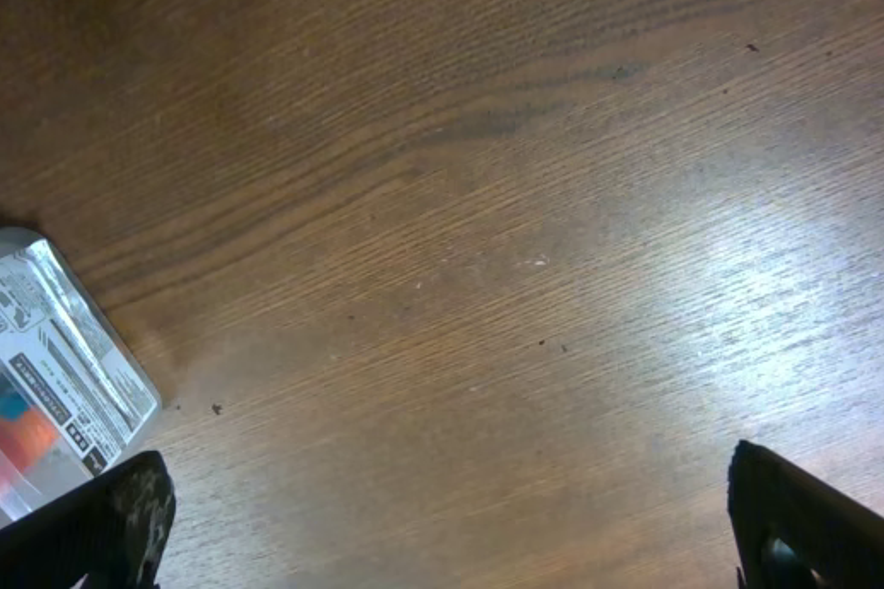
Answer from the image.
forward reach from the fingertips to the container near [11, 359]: 4 inches
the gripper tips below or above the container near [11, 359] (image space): below
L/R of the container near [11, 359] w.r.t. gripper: left
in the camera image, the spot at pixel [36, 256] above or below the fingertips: above
